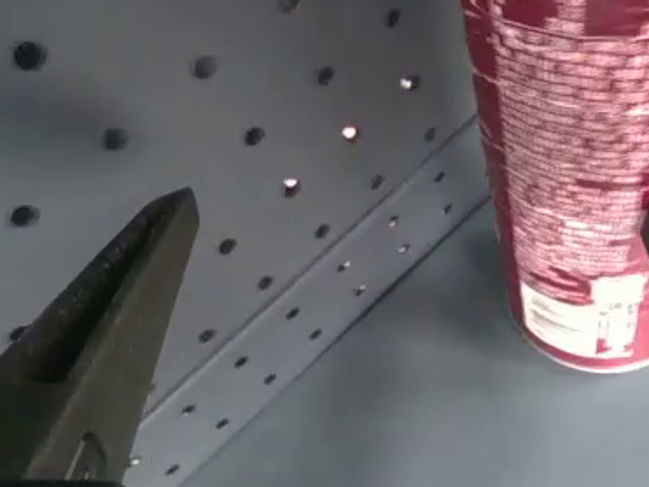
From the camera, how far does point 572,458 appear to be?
0.19m

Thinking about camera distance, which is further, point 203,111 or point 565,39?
point 203,111

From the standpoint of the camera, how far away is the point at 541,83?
0.381 ft

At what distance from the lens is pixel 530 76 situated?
117 millimetres

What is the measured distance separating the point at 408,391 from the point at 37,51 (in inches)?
6.46

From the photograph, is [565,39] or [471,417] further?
[471,417]

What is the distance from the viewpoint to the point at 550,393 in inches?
7.84

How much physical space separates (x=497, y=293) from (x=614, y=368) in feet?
0.17

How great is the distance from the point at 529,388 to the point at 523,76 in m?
0.13

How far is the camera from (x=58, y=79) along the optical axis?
0.11 meters

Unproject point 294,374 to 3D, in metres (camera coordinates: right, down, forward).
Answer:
(-0.011, 0.052, 0.229)

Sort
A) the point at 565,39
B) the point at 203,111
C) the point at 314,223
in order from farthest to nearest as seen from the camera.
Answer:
the point at 314,223 > the point at 203,111 > the point at 565,39

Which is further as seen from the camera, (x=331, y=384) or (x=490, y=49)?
(x=331, y=384)

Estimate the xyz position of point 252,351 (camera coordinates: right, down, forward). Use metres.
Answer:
(-0.025, 0.038, 0.203)

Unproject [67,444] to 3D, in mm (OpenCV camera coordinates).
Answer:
(-34, 27, 78)

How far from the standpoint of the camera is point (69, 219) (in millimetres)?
130

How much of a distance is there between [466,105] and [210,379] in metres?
0.13

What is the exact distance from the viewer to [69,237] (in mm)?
133

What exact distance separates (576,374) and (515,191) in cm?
9.0

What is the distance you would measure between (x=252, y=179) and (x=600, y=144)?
0.287 feet

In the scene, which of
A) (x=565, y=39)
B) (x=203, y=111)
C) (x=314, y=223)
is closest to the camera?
(x=565, y=39)

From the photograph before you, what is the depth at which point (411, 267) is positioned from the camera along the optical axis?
0.24 meters

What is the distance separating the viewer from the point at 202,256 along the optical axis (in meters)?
0.16
